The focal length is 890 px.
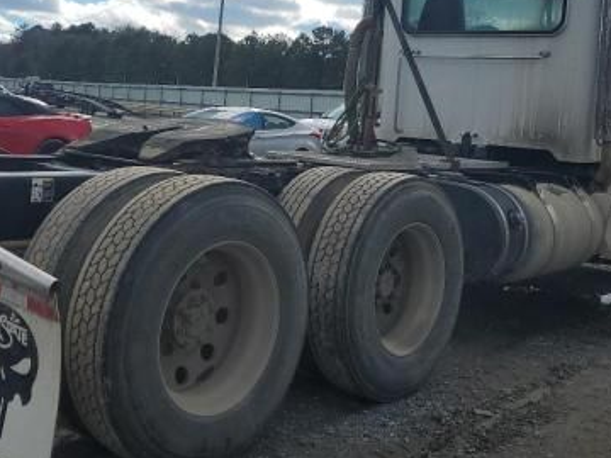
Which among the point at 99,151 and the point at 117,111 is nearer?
the point at 99,151

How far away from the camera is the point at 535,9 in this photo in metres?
6.57

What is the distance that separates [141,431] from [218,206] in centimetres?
86

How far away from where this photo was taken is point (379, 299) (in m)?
4.62

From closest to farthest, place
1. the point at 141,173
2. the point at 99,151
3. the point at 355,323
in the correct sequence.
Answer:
1. the point at 141,173
2. the point at 355,323
3. the point at 99,151

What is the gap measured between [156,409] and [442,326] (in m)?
2.06

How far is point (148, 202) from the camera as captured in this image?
127 inches

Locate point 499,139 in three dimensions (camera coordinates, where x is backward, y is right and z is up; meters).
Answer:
(-6.85, 1.47, 0.68)

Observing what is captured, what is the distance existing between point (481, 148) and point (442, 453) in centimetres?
353

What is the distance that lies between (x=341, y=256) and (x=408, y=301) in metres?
0.81

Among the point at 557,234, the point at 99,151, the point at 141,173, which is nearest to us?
the point at 141,173

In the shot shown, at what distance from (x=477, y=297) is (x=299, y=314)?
3.74 meters

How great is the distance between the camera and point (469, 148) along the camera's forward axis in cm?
693

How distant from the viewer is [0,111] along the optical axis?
1350cm

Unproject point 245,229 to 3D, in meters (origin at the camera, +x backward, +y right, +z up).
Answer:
(-3.48, -0.24, 0.00)

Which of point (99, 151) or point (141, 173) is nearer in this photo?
point (141, 173)

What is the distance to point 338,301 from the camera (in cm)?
406

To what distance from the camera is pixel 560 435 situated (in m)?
4.34

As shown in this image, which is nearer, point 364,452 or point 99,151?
point 364,452

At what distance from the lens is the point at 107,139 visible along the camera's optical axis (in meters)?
4.85

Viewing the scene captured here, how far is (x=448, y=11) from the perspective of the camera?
275 inches

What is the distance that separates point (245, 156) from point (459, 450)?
79.4 inches

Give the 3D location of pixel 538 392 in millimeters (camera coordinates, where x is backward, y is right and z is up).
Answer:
(-4967, 1249, -875)
